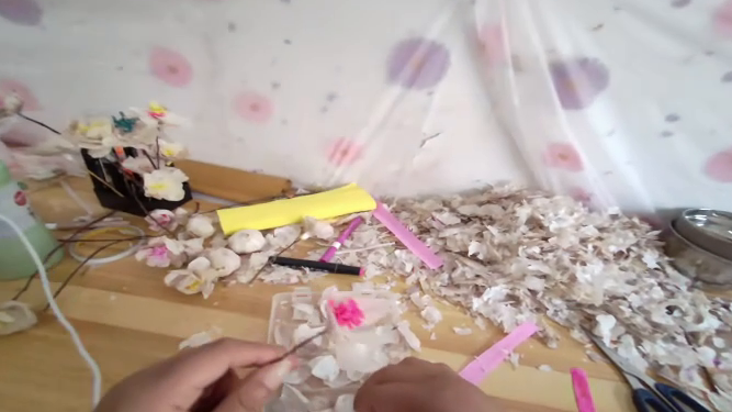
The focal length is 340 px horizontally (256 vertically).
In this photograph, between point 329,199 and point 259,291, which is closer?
point 259,291

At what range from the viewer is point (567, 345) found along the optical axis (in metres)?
0.426

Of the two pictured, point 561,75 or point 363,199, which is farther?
point 363,199

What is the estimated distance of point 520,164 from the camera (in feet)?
1.865

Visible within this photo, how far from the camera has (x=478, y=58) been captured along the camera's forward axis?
46.1 centimetres

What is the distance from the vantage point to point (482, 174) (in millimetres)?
597

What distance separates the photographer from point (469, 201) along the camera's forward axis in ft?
2.005

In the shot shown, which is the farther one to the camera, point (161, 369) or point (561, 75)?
point (561, 75)

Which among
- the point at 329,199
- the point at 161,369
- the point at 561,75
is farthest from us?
the point at 329,199

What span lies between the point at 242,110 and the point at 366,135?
221mm

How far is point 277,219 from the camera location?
1.841 ft

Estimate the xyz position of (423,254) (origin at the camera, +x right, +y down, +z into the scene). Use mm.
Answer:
(88, 96, 522)

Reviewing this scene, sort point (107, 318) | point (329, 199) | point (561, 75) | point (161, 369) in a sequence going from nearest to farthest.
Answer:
point (161, 369)
point (107, 318)
point (561, 75)
point (329, 199)

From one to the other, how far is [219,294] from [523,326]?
388mm

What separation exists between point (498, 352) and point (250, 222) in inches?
16.02

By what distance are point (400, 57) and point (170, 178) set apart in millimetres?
387

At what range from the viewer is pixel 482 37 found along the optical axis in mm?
435

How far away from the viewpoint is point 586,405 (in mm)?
364

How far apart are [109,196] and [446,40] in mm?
599

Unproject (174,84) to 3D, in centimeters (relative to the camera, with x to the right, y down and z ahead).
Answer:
(-32.1, -27.3, 57.6)

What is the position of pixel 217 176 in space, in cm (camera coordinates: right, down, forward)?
(-28.7, -7.8, 67.1)

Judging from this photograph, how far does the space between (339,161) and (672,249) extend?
0.595m

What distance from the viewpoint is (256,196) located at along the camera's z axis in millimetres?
639
